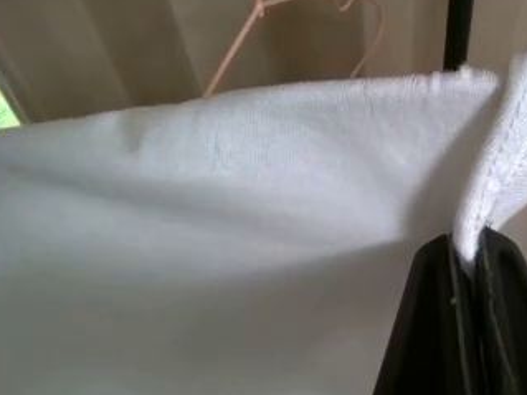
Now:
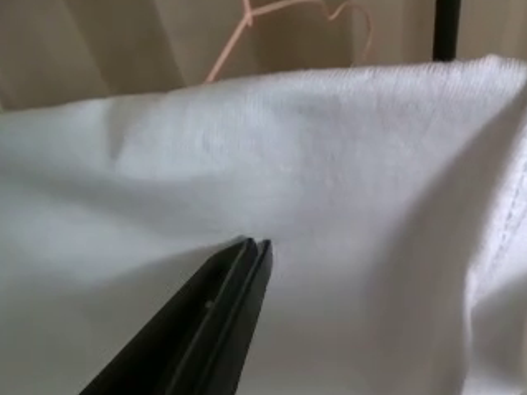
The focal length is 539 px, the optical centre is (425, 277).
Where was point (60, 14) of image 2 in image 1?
[72, 2]
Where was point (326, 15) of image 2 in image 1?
[337, 6]
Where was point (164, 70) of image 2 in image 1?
[175, 60]
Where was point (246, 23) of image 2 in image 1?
[258, 15]
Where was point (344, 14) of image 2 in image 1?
[355, 5]
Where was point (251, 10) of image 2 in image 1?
[263, 1]
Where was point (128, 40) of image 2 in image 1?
[139, 29]
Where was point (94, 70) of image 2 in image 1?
[106, 59]
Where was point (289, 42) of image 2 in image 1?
[300, 32]
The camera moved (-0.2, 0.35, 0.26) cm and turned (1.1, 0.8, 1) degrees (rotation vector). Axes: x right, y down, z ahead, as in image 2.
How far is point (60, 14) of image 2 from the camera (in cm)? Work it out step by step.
Match in image 1: (72, 2)
Lens distortion: small
With the camera's turn undone = (72, 2) rotated by (-1.1, -0.8, -1) degrees = (60, 19)
Shift in y = 19 - 14 = 5 px, too small to triangulate
Estimated depth ~ 55.7 cm
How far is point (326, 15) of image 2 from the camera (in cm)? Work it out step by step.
Match in image 1: (337, 6)
Lens distortion: small
With the camera's turn undone = (337, 6) rotated by (-1.1, -0.8, -1) degrees = (326, 20)
Shift in y = 20 - 15 = 5 px, too small to triangulate
Estimated depth ~ 69.6 cm
